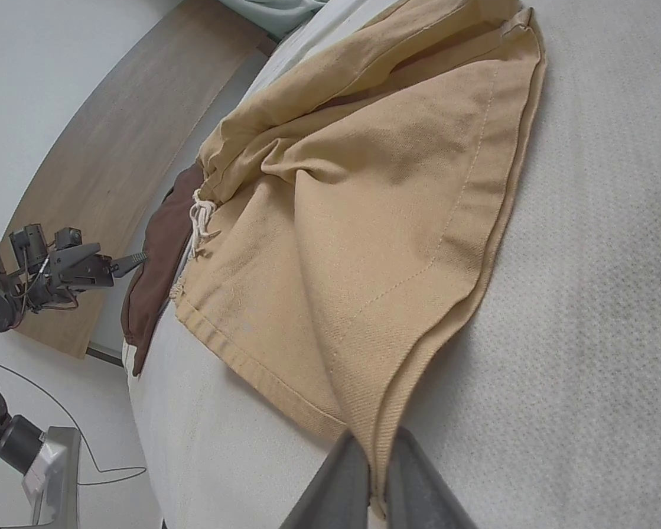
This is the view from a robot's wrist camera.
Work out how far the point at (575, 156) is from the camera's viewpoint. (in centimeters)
I'd say 8 cm.

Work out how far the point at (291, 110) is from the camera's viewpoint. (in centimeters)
I'd say 21 cm.

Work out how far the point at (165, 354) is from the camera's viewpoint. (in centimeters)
I'd say 38 cm.

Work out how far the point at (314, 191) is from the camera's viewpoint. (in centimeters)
I'd say 16 cm.

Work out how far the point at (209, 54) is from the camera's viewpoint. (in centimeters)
I'd say 108 cm.

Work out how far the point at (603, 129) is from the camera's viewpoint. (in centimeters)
I'd say 7 cm.

